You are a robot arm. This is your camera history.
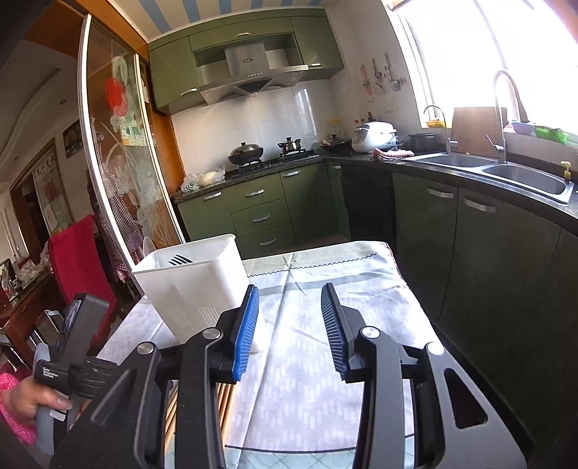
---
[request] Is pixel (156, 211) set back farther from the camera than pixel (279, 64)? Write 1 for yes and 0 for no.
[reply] 0
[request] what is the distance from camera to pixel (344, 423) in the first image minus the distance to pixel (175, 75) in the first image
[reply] Just about -47.4 inches.
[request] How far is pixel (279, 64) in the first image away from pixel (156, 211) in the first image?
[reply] ~74.6 inches
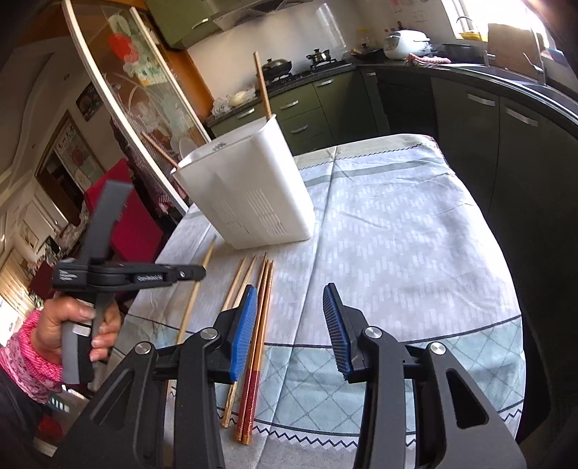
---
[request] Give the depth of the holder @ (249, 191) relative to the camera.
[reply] Depth: 9.7 inches.
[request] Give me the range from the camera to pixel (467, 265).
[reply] Depth: 6.8 inches.
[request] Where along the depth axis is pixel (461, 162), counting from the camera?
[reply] About 28.3 inches from the camera.
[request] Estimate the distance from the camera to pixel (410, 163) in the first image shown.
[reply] 32.0 inches from the camera.
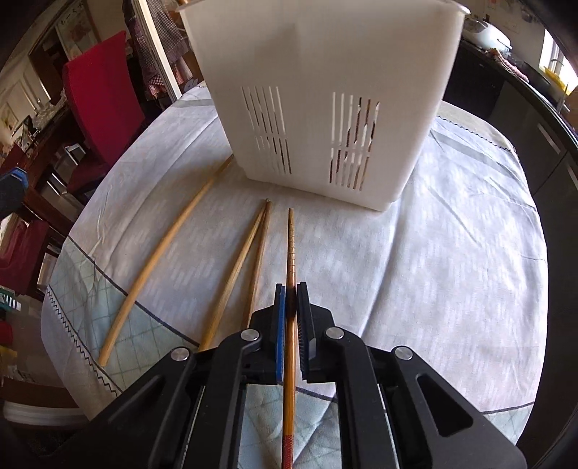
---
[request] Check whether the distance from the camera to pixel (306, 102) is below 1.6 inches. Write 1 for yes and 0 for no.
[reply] 0
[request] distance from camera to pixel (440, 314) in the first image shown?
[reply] Around 31.0 inches.
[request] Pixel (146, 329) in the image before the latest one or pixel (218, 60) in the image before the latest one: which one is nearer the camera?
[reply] Pixel (146, 329) in the image before the latest one, it seems.
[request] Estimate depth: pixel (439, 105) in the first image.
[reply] About 41.1 inches.
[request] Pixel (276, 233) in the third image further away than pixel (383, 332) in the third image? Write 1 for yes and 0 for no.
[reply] 1
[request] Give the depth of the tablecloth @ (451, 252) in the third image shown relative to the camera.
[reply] Maybe 5.6 inches.
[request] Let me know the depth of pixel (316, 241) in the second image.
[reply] The depth is 11.4 inches.
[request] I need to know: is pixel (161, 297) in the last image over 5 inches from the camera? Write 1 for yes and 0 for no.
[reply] 1
